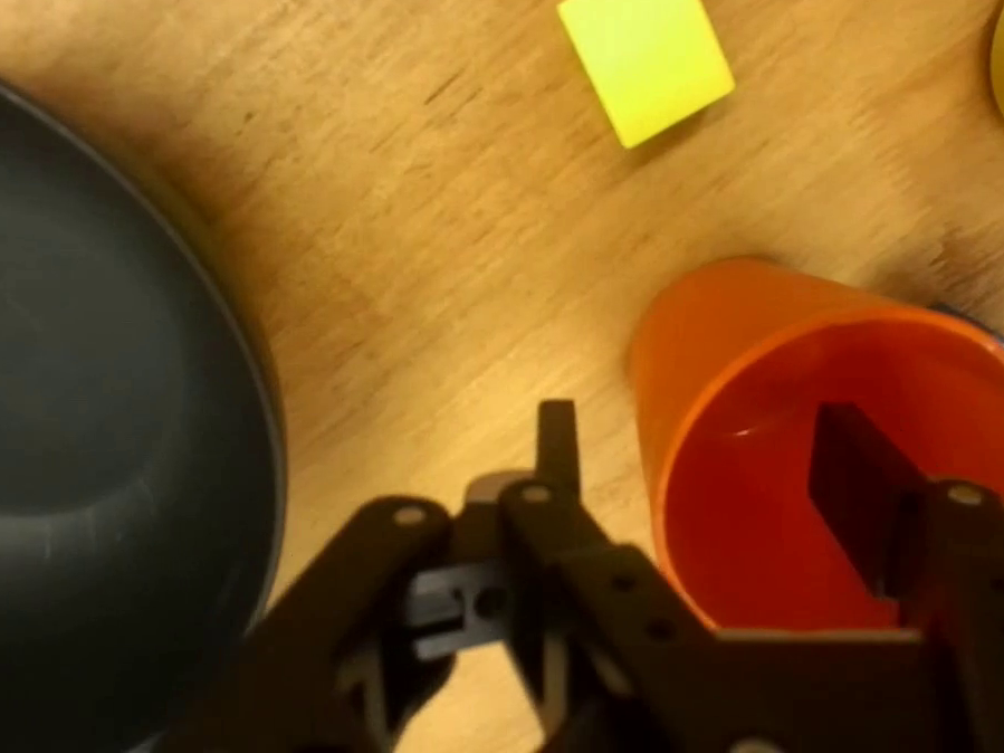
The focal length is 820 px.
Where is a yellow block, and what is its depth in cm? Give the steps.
Position in the image: (650, 49)
Edge pixels: (588, 75), (707, 16)
Size in pixels = sqrt((707 - 588)^2 + (75 - 16)^2) = 133 px
Real size: about 2.8 cm
Distance = focal length * real size / size in pixels = 820 * 2.8 / 133 = 17.3 cm
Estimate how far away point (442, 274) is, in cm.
21.9
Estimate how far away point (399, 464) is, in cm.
23.8
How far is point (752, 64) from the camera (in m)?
0.21
